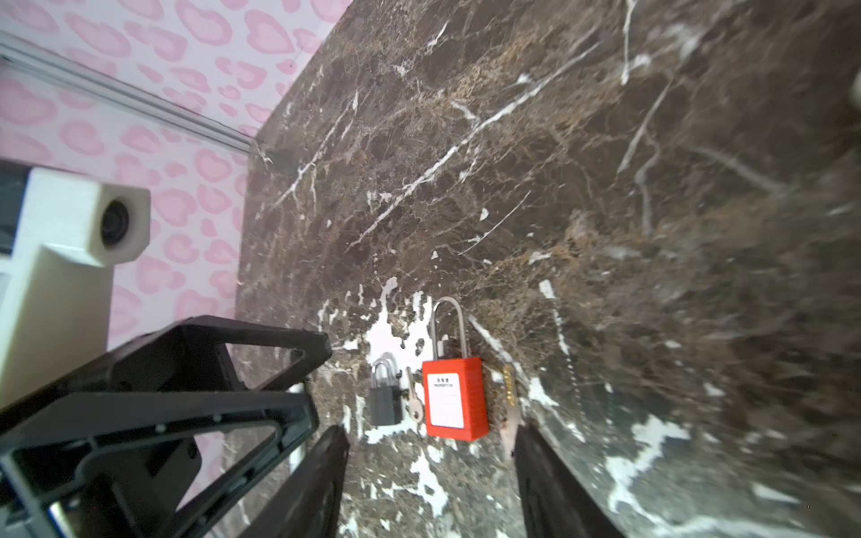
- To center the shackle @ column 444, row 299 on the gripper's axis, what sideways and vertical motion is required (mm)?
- 14 mm to the right, 30 mm down
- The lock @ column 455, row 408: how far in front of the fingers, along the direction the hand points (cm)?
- ~7.1 cm
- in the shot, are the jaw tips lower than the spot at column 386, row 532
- no
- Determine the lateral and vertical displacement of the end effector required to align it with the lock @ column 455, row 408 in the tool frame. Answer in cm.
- 1.9 cm to the right, 7.1 cm down
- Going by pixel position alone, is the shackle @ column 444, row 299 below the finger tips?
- no
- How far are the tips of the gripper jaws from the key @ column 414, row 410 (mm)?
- ~157 mm
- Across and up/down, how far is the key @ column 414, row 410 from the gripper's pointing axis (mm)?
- 9 mm to the left, 115 mm down
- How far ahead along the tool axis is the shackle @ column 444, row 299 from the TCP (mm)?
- ~126 mm
